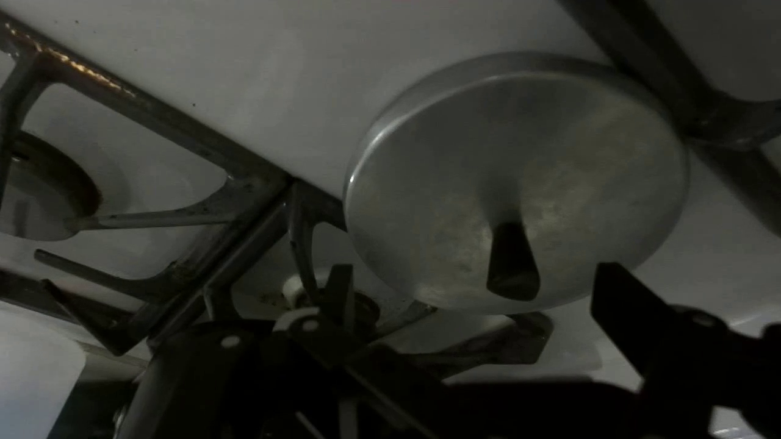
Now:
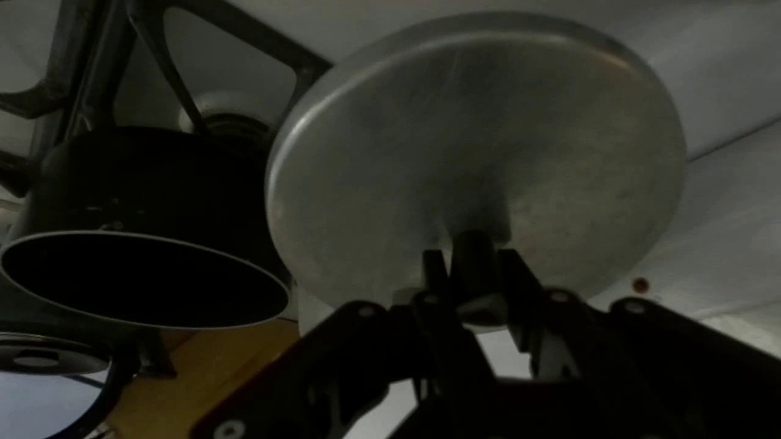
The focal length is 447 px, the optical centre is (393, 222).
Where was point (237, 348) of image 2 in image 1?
out of view
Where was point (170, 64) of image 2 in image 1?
[310, 273]
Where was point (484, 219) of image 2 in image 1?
moved
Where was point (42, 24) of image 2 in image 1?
[191, 225]
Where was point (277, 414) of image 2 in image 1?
on the gripper
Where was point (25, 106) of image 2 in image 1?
[155, 291]
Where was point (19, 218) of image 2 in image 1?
[133, 417]
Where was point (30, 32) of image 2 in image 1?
[177, 229]
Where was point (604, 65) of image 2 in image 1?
moved
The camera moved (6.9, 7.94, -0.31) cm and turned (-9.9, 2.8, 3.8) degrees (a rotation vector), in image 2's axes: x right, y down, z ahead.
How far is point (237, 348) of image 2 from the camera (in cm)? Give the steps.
In image 1: out of view, so can't triangulate
Depth by eye ≈ 55.9 cm
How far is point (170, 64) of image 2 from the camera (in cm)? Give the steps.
In image 1: (310, 273)
Lens distortion: small
Without the rotation = (310, 273) rotated by (9.9, -2.8, -3.8) degrees = (289, 202)
Disparity in y = 202 - 64 = 138 px
Pixels from centre = 202 - 222 = -20 px
Depth = (focal length * move down - pixels from centre * move ahead) / disparity = (447 * 7.94 - (-20) * (-0.31)) / 138 = (3549.18 - 6.2) / 138 = 3542.98 / 138 = 25.7 cm
